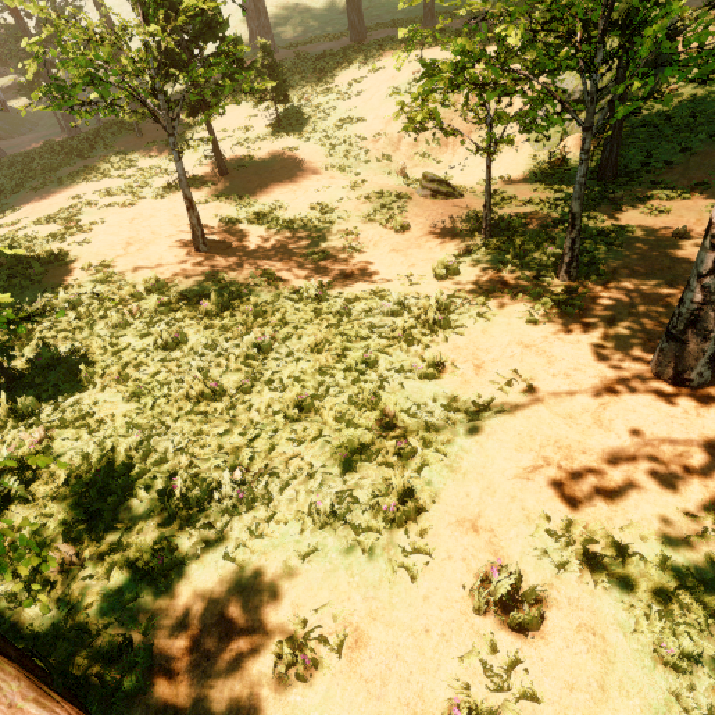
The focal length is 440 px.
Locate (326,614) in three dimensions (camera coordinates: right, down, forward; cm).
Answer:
(-34, 279, 481)

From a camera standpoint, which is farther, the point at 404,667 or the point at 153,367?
the point at 153,367

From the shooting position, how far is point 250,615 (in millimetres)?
4878

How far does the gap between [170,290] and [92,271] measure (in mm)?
2374

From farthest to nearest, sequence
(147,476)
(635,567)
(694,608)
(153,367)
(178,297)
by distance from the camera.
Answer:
(178,297) > (153,367) > (147,476) > (635,567) > (694,608)

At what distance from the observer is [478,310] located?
979 cm

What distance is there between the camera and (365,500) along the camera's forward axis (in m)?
5.75

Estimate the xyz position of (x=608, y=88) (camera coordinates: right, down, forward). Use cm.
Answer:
(992, -1065, 1767)

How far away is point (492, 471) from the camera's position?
6098 mm

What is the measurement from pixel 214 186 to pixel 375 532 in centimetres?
1719

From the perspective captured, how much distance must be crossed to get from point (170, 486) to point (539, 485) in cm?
507

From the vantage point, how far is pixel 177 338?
964 centimetres

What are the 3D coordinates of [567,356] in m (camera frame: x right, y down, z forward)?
(3.81, -0.03, 8.10)

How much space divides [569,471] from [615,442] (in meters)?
0.96

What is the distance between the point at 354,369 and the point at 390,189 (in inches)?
395

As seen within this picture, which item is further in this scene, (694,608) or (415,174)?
(415,174)

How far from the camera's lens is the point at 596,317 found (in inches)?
353

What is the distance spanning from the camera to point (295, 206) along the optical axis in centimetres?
1624

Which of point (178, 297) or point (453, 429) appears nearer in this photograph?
point (453, 429)

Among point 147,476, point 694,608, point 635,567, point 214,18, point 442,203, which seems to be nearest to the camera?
point 694,608

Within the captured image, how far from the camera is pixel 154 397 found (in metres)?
8.02

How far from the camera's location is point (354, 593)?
195 inches

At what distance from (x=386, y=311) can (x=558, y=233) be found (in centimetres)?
602
